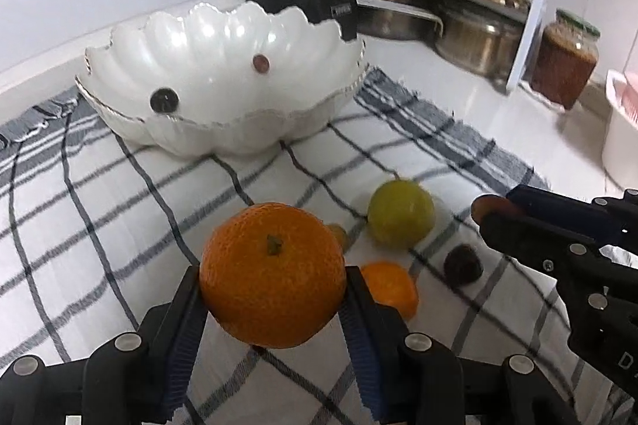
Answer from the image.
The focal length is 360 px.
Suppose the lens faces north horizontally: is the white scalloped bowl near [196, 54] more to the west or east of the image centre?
west

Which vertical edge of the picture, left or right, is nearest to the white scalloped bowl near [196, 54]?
left

